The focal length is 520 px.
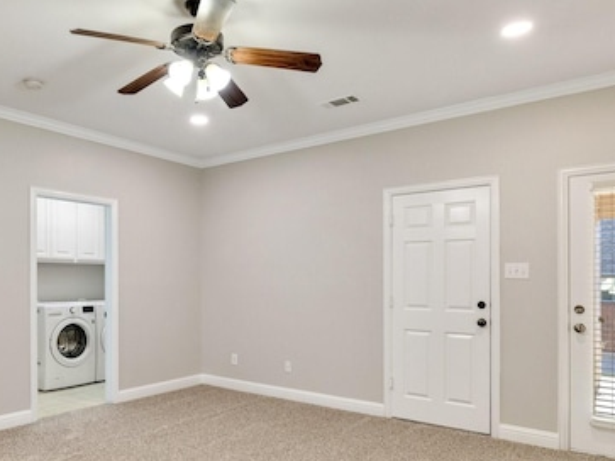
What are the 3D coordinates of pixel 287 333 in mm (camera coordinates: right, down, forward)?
(-224, 1050, 5231)

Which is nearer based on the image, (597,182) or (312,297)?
(597,182)

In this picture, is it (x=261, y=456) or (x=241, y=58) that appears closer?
(x=241, y=58)

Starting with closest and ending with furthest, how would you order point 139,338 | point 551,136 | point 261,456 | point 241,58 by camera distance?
point 241,58
point 261,456
point 551,136
point 139,338

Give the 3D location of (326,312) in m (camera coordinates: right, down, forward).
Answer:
(0.16, 0.80, 5.03)

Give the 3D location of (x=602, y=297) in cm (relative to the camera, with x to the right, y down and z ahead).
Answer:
(197, 48, 392)

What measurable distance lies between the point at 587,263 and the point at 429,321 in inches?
46.5

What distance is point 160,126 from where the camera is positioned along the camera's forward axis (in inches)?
181

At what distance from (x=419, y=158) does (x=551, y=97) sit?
1.00 meters

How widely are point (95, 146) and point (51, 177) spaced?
1.93ft

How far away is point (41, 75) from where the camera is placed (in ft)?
11.0

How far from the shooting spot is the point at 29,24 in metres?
2.72

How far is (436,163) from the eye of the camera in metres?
4.60

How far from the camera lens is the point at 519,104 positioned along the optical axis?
4292 mm

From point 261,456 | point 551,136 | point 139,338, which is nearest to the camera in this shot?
point 261,456

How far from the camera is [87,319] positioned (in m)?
5.58

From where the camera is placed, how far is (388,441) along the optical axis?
3.93 meters

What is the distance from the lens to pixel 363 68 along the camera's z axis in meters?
3.61

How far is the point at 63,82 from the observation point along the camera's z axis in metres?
3.49

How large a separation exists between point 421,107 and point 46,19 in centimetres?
288

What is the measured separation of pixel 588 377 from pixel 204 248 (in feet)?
12.4

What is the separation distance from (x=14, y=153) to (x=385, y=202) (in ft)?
10.5

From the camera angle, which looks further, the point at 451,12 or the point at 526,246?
the point at 526,246
